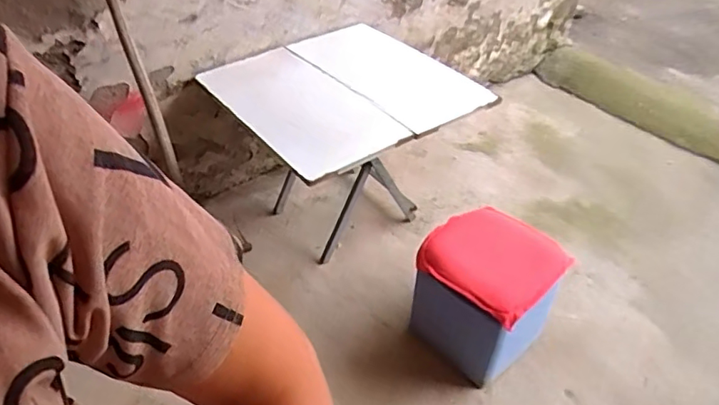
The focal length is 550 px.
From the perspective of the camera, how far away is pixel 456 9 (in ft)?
7.56

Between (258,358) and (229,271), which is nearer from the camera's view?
(229,271)

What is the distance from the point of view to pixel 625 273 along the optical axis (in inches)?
71.10

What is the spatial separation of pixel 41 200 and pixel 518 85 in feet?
8.77

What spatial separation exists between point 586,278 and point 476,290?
0.61 metres

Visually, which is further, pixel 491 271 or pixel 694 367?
pixel 694 367

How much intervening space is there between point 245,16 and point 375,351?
44.10 inches

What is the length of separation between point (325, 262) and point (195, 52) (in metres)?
0.78

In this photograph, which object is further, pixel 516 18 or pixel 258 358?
pixel 516 18

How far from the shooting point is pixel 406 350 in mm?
1595

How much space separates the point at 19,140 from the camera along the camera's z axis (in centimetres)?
18.4

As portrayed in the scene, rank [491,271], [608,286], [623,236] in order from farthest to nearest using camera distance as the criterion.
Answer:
1. [623,236]
2. [608,286]
3. [491,271]

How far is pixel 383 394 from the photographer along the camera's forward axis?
150.6 centimetres

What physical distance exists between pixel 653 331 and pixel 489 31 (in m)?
1.41

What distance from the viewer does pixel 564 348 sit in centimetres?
158.4

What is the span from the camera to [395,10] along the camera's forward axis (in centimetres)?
217.5

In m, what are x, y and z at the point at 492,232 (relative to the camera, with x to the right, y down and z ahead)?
(0.341, 0.078, 1.429)

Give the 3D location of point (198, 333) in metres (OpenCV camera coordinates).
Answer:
(-0.082, 0.067, 0.281)

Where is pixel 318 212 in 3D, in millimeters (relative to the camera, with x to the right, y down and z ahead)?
(-152, 38, 2035)

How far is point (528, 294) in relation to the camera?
4.321 ft

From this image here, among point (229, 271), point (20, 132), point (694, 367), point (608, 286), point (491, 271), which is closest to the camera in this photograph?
point (20, 132)

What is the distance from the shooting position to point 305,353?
35.6 centimetres

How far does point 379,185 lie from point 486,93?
20.54 inches
